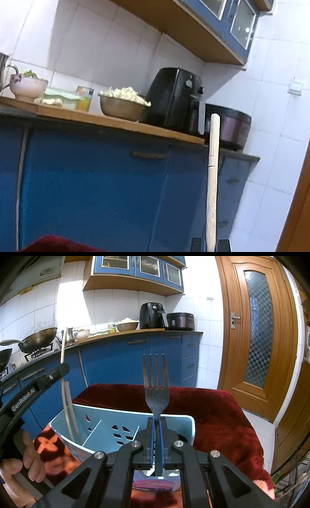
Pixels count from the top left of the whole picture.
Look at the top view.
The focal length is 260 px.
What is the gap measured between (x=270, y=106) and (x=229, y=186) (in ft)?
1.77

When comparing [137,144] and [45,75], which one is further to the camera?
[45,75]

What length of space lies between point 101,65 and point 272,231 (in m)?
1.24

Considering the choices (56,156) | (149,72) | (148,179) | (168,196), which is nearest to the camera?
(56,156)

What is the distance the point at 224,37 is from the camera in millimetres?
1275

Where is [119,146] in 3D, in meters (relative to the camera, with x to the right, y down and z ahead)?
(-0.088, 0.049, 0.653)

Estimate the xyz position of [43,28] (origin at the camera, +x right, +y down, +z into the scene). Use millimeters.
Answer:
(-444, -390, 907)

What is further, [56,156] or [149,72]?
[149,72]

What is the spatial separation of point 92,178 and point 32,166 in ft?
0.54

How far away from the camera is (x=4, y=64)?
74.3 centimetres

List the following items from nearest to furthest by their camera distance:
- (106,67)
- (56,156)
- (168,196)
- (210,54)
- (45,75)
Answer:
1. (56,156)
2. (168,196)
3. (45,75)
4. (106,67)
5. (210,54)

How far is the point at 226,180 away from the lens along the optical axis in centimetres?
117.7

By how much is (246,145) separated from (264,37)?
70.1 cm

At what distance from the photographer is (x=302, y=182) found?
1200 millimetres

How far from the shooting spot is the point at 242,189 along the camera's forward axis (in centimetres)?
136.9

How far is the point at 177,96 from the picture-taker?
1.10 metres

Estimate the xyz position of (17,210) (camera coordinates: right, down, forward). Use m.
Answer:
(-0.291, 0.151, 0.464)

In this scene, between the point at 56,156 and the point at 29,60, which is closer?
the point at 56,156

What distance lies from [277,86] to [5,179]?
1.40 m

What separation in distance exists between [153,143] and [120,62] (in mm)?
624

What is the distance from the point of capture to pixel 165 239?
0.89 m

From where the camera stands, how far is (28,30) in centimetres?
86.3

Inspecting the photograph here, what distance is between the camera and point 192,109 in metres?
1.12
